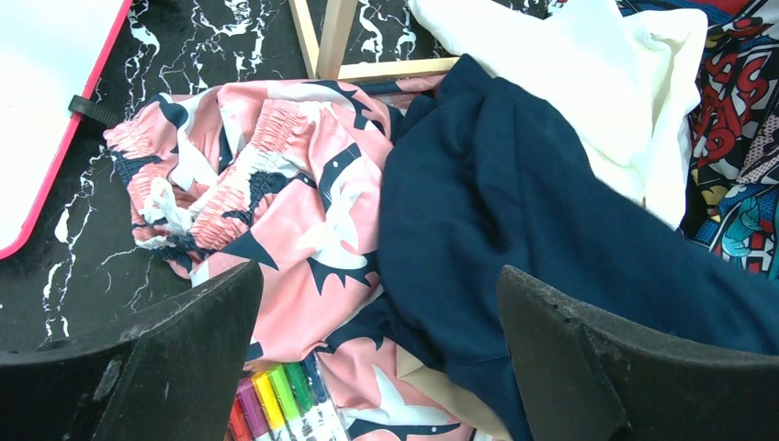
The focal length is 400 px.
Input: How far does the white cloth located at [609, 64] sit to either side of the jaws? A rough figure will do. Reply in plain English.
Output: To line the gripper up with the white cloth located at [609, 64], it needs to move 21 centimeters right.
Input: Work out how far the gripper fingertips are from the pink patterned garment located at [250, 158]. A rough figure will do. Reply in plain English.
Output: The gap between the jaw tips and the pink patterned garment located at [250, 158] is about 18 centimeters.
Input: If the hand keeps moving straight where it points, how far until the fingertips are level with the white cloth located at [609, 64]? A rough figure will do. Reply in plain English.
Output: To be level with the white cloth located at [609, 64], the gripper must still advance 26 centimeters.
